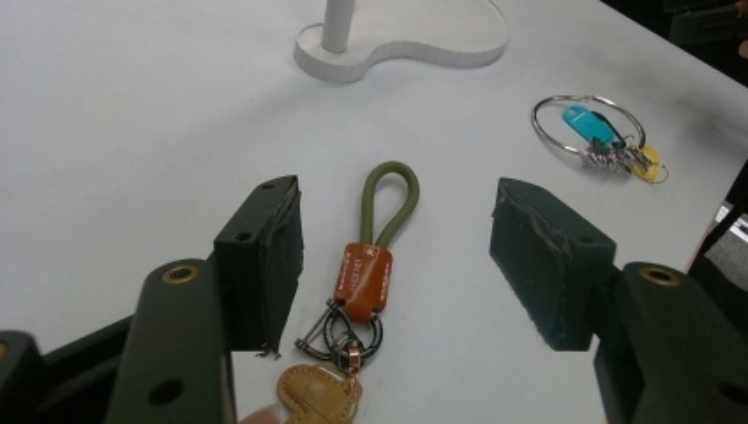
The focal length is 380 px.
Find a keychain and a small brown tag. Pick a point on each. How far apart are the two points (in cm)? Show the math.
Keychain: pixel (611, 154), depth: about 30.5 cm
Small brown tag: pixel (362, 287), depth: about 18.6 cm
Gap across the image: about 21.3 cm
Depth gap = 30.5 - 18.6 = 11.9 cm
Total distance = sqrt(gap across the image^2 + depth gap^2) = sqrt(21.3^2 + 11.9^2) = 24.4 cm
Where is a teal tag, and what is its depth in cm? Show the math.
Position in the image: (593, 128)
Edges: (568, 106), (609, 143)
Apparent span = sqrt((609 - 568)^2 + (143 - 106)^2) = 55 px
True span: about 4.6 cm
Depth = focal length * true span / apparent span = 380 * 4.6 / 55 = 31.8 cm
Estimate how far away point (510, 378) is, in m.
0.190
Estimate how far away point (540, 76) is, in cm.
36.9
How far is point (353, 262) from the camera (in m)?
0.193
